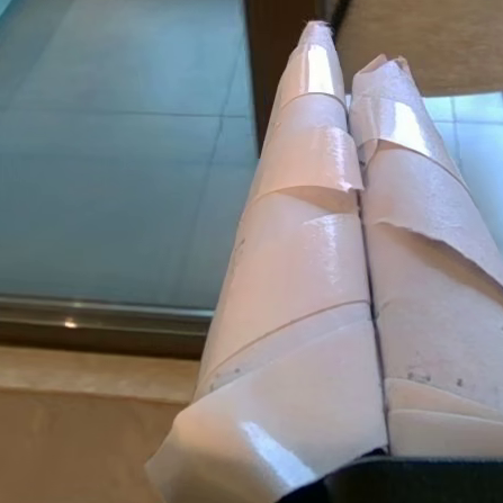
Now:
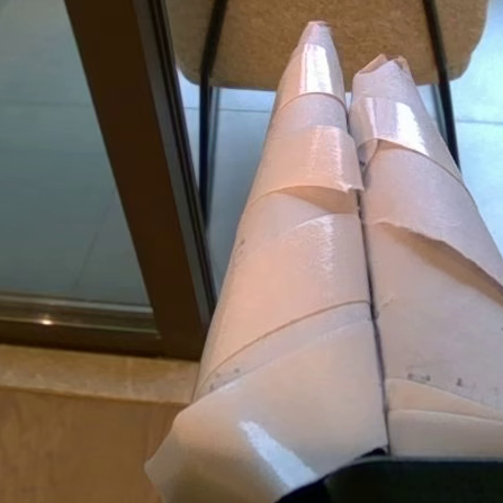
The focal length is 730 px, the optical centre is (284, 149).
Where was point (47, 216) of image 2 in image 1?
[171, 231]
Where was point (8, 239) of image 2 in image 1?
[125, 253]
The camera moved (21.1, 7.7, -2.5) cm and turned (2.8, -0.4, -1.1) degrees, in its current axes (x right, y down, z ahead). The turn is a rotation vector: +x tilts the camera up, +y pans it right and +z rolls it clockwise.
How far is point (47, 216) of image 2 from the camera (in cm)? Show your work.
Match in image 1: (171, 231)
Lens distortion: small
With the camera's turn undone = (171, 231) rotated by (-2.8, 0.4, 1.1) degrees = (174, 265)
Shift in x = 174 - 47 = 127 px
Pixels from centre = 174 - 284 = -110 px
Depth = (focal length * move right - pixels from centre * move ahead) / shift = (730 * 21.1 - (-110) * (-2.5)) / 127 = (15403 - 275) / 127 = 15128 / 127 = 119.1 cm
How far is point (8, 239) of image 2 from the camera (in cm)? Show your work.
Match in image 1: (125, 253)
Lens distortion: small
With the camera's turn undone = (125, 253) rotated by (-2.8, 0.4, 1.1) degrees = (127, 286)
Shift in x = 127 - 8 = 119 px
Pixels from centre = 127 - 284 = -157 px
Depth = (focal length * move right - pixels from centre * move ahead) / shift = (730 * 21.1 - (-157) * (-2.5)) / 119 = (15403 - 392.5) / 119 = 15010.5 / 119 = 126.1 cm
